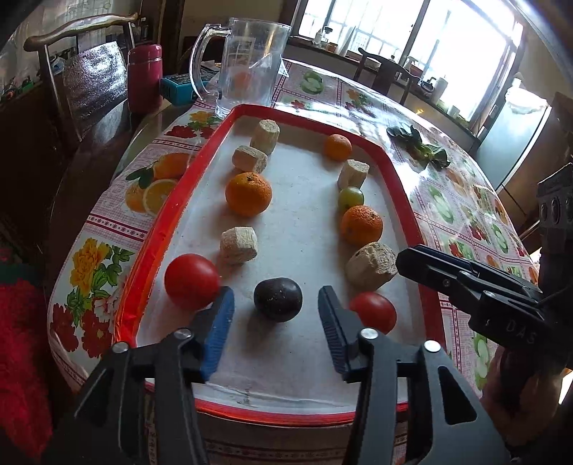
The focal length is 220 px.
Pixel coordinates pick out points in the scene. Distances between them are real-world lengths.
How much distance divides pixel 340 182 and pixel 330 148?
5.5 centimetres

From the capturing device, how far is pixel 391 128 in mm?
387

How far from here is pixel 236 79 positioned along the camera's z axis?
0.736 feet

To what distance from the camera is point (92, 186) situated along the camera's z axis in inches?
7.38

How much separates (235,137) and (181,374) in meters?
0.238

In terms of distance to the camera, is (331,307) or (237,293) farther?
(237,293)

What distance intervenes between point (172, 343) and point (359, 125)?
43.4 cm

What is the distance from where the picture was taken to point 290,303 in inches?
4.64

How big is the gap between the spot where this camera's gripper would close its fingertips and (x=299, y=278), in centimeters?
2.7

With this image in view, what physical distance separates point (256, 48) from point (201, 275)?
26.1 centimetres

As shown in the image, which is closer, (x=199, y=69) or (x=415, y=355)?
(x=415, y=355)

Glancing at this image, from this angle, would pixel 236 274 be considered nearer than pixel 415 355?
No

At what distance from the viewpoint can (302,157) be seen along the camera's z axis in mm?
243

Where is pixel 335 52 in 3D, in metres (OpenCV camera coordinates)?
(0.430, -1.310, 1.129)

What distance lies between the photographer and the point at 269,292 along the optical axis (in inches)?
4.72

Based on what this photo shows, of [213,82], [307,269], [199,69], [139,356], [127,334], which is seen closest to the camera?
[139,356]

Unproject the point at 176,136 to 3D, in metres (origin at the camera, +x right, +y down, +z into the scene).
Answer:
(-0.119, -0.118, 0.226)

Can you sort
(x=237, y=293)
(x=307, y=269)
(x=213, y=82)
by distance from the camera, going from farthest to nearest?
1. (x=213, y=82)
2. (x=307, y=269)
3. (x=237, y=293)

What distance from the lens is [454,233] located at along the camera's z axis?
0.823 ft

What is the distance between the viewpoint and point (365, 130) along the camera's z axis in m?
0.361

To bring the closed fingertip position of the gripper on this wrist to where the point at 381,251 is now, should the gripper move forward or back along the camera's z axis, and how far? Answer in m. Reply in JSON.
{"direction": "forward", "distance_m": 0.020}

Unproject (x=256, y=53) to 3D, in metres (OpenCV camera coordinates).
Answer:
(-0.023, -0.220, 0.200)

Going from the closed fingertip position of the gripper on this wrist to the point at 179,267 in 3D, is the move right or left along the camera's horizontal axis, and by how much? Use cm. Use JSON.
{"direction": "left", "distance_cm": 5.1}

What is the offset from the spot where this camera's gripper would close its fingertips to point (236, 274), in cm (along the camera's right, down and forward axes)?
(-2.5, -0.9, 1.2)

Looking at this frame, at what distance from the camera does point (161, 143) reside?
213mm

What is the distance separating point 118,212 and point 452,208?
18.32 inches

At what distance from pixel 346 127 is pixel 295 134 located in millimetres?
147
